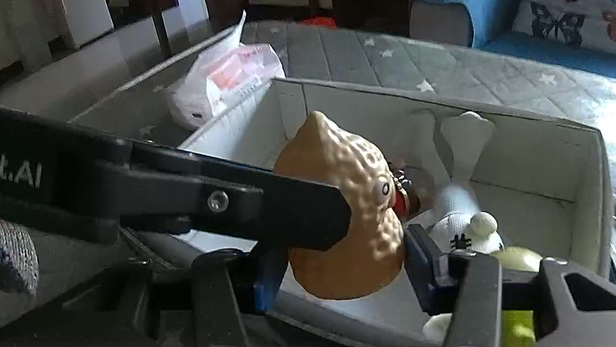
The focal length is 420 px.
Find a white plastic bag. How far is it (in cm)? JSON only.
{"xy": [228, 81], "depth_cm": 44.5}
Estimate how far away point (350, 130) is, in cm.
36.2
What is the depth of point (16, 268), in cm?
8.5
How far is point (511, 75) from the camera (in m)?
0.472
